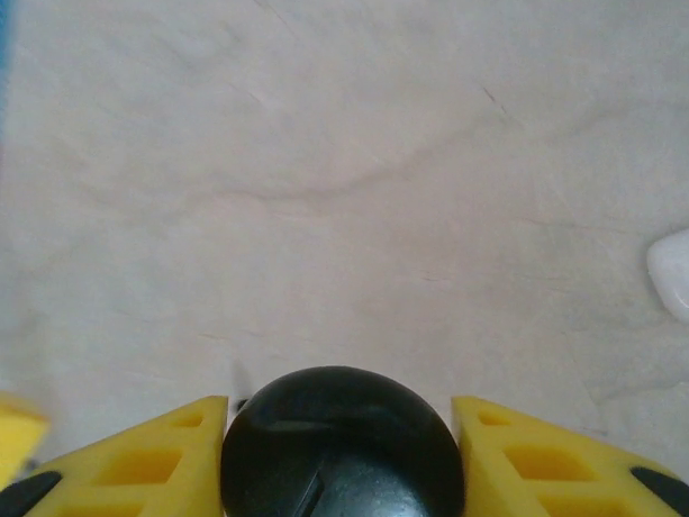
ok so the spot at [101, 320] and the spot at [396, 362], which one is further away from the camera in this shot The spot at [101, 320]
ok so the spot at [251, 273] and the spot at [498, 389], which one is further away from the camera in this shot The spot at [251, 273]
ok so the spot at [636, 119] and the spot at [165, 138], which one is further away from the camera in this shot The spot at [165, 138]
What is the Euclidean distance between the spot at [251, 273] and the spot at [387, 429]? 28 centimetres
